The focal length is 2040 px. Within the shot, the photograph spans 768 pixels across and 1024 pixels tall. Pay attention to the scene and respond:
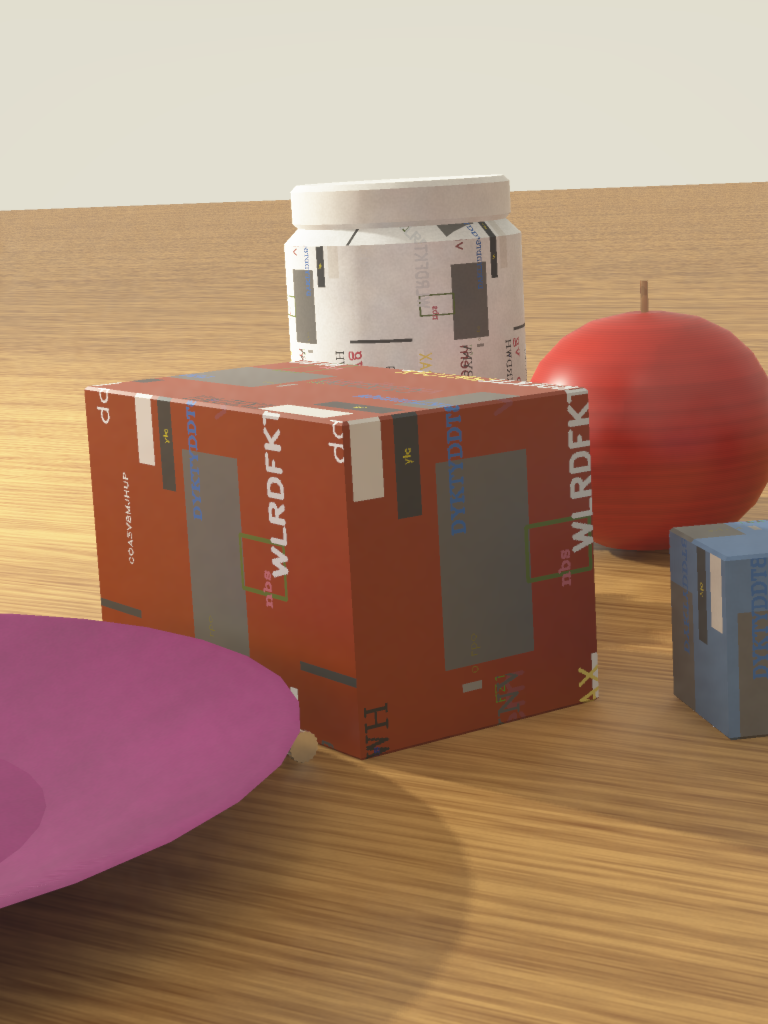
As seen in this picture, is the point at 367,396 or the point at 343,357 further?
the point at 343,357

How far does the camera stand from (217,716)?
43.3 cm

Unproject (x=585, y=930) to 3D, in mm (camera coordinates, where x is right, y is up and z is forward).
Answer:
(34, -72, 350)

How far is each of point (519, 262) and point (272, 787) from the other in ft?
1.03

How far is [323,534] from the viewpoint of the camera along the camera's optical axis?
0.45m

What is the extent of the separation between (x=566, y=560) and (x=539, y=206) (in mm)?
3764

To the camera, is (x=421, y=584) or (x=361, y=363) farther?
(x=361, y=363)

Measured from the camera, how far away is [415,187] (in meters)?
0.68

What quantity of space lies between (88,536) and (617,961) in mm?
439

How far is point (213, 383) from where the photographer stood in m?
0.53

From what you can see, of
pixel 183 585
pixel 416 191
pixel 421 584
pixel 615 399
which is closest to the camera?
pixel 421 584

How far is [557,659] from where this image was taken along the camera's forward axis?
48.2 centimetres

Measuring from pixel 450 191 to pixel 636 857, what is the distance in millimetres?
343

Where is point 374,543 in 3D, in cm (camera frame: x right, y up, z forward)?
(-0.2, -0.7, 44.8)

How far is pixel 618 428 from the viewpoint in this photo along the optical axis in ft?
2.05

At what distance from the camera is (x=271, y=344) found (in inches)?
57.42

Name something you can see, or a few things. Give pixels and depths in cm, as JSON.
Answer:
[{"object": "box", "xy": [358, 538], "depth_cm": 44.5}]

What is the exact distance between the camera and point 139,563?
526mm
